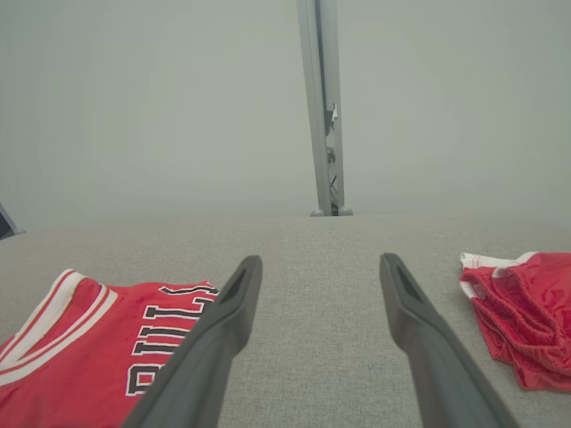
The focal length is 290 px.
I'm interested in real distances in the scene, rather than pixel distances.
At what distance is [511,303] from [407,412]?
13.5 centimetres

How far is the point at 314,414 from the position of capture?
8.07 inches

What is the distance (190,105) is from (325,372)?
0.68 metres

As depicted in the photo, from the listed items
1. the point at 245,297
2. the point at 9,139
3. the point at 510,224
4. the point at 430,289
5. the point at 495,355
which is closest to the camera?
the point at 245,297

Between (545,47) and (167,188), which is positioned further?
(167,188)

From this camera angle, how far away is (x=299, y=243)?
413mm

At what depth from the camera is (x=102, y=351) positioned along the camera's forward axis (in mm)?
245

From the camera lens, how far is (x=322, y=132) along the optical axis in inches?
27.89

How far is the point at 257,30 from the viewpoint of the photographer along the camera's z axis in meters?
0.64

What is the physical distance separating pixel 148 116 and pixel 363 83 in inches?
20.11

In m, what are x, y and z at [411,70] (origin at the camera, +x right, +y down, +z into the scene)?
(0.264, -0.303, 0.613)

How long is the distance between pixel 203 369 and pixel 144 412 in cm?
1.3

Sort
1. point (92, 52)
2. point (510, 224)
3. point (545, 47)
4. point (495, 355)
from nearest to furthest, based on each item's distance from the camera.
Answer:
point (495, 355)
point (510, 224)
point (545, 47)
point (92, 52)

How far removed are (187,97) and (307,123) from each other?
0.28m

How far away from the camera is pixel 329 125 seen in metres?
0.70

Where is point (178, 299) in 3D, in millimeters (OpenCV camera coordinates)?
(-100, 80, 280)

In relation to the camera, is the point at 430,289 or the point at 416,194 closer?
the point at 430,289

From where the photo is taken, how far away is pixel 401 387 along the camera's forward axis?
0.686 feet

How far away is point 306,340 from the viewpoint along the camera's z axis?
26.1 centimetres

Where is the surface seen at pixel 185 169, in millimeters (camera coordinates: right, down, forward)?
(-257, -113, 805)

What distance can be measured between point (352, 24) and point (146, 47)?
443mm

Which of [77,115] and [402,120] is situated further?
[77,115]

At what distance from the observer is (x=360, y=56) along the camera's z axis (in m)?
0.63
